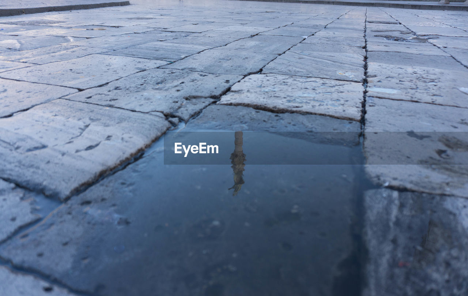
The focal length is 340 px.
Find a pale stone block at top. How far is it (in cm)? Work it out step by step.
Pixel: (158, 90)
Edge pixels: (68, 98), (240, 78)
Span in pixels = √((240 - 68)² + (98 - 78)²) = 173 px
True span ≈ 65.0 cm
Distance from the camera = focal length · true span / span in pixels = 340 · 65.0 / 173 = 127.7 cm
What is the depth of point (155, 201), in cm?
73.8
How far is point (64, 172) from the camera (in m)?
0.796
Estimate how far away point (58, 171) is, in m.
0.797
